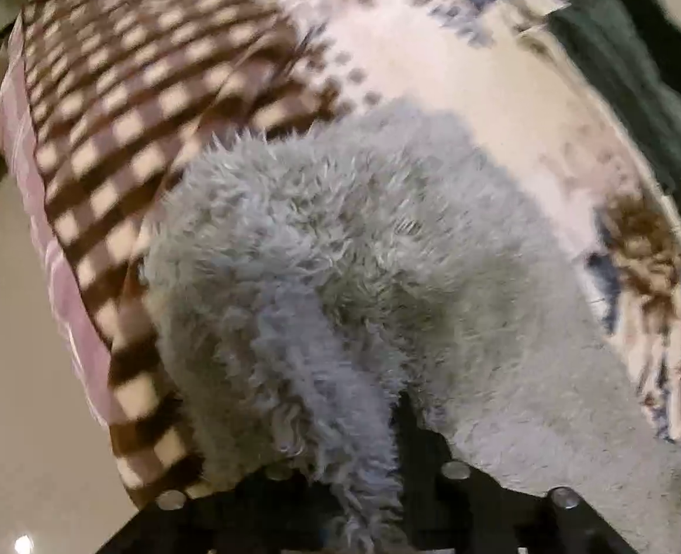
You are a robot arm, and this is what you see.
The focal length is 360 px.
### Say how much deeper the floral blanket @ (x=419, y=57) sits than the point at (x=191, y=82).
Roughly 0.052 m

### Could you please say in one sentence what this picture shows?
The picture shows a robot's gripper at a fluffy grey piece of fabric, which lies over checked and floral fabrics.

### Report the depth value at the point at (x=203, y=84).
Roughly 0.173 m

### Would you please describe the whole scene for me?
A fluffy grey piece of fabric lies in the middle of the view, with the dark gripper at the bottom edge. Beneath and around it are a brown and cream checked fabric with a pink edge and a pale fabric with a floral pattern. A plain beige surface is visible on the left, and something dark green is in the top right corner.

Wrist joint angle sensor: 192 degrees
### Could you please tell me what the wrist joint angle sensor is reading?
The wrist joint angle sensor reads 192 degrees.

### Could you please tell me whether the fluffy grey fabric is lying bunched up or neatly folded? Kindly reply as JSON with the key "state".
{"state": "bunched up"}

